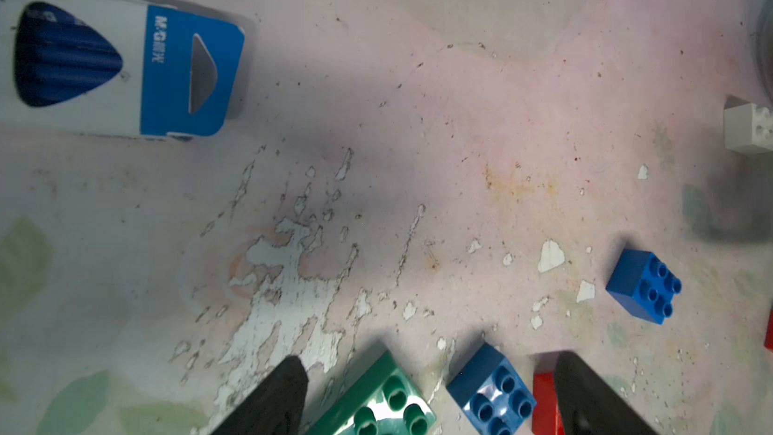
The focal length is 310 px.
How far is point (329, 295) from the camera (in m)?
0.148
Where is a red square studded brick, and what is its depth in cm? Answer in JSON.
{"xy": [542, 408], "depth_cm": 17.4}
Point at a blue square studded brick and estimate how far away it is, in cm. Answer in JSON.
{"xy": [492, 394], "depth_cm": 15.2}
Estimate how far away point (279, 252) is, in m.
0.142
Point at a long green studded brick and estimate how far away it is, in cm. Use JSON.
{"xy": [378, 404], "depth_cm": 13.6}
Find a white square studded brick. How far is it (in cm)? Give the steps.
Position in the image: (751, 126)
Edge pixels: (752, 103), (752, 154)
Apparent span = 154 - 103 = 51 px
Actual span ≈ 4.1 cm
Depth = focal length · actual span / apparent span = 310 · 4.1 / 51 = 24.9 cm
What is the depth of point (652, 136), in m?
0.232
